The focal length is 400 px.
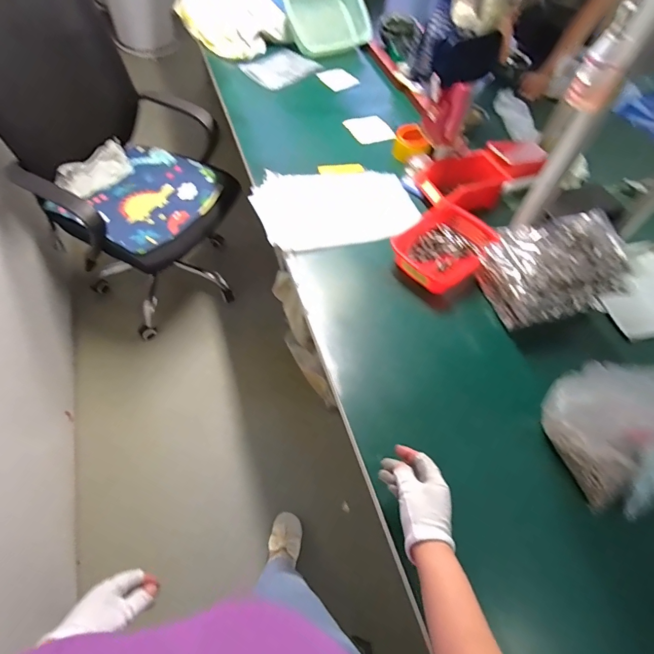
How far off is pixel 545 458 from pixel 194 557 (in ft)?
2.885

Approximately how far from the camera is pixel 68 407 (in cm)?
124.2

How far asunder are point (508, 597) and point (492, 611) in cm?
4.9

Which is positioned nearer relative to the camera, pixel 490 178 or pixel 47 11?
pixel 490 178

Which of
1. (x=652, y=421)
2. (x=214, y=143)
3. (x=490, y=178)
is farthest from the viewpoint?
(x=214, y=143)

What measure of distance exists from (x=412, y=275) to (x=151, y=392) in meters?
0.954

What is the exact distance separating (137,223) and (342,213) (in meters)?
0.683

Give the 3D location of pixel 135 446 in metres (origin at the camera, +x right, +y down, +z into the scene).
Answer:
(-0.562, 0.350, 1.162)

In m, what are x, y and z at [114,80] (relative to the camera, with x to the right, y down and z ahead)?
(-0.657, -0.762, 1.229)

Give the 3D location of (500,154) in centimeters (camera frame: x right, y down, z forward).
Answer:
(42.9, -42.5, 98.1)

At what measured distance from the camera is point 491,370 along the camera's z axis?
2.588ft

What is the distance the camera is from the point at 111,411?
128.7 cm

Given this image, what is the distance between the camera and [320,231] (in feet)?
3.098

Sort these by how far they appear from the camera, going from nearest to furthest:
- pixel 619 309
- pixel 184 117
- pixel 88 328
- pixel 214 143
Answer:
1. pixel 619 309
2. pixel 214 143
3. pixel 88 328
4. pixel 184 117

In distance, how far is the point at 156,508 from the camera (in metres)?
1.037

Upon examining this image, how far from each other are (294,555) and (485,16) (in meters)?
1.291

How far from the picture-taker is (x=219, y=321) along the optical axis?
5.076 feet

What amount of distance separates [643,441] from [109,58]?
5.207 ft

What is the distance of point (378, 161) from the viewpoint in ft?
3.532

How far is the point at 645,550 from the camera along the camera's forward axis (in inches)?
35.64

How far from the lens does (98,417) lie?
4.204 ft

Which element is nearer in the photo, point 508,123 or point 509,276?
point 509,276

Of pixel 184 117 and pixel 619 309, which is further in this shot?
pixel 184 117
